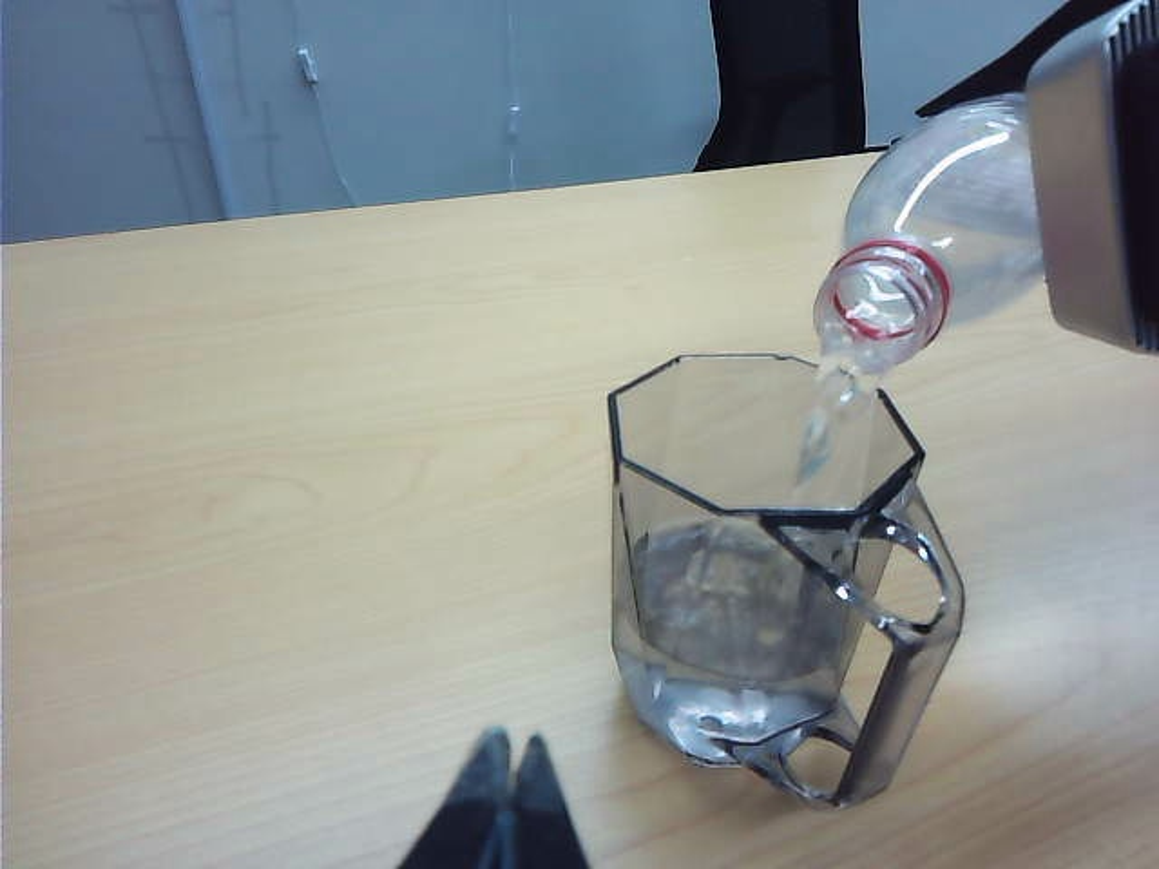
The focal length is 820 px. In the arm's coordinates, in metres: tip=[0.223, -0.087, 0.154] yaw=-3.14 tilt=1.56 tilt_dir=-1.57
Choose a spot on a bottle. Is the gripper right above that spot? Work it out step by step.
Bottle: at (944, 245)
Going straight down, the gripper lands: below the picture
Error right in the picture ≈ 0.099 m
Error up in the picture ≈ 0.150 m
Picture right, in the arm's axes = (cos(yaw), sin(yaw)) = (cos(-3.14), sin(-3.14)) = (-1.000, -0.002)
Picture up, in the arm's axes = (-sin(yaw), cos(yaw)) = (0.002, -1.000)
Move = error right * picture right + error up * picture up = 0.099 * (-1.000, -0.002) + 0.150 * (0.002, -1.000) = (-0.099, -0.150) m
Goal = tip + move = (0.223, -0.087) + (-0.099, -0.150) = (0.124, -0.237) m
Distance to move = sqrt((-0.099)^2 + (-0.150)^2) = 0.180 m
Lined up (within 0.02 m)? 0.180 >= 0.02, so no
